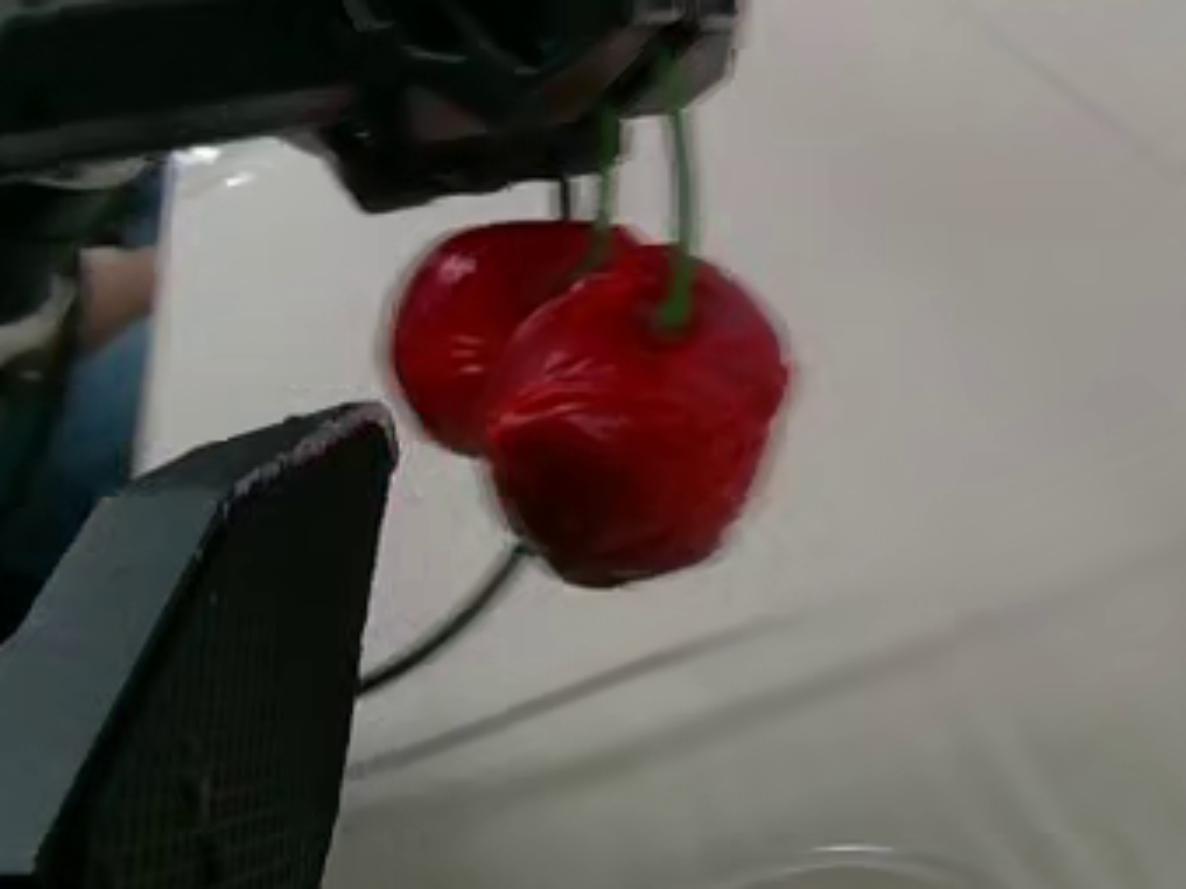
Determine whether the red cherry at (x=627, y=432) is narrower than 0.6 inches. Return a boolean.
False
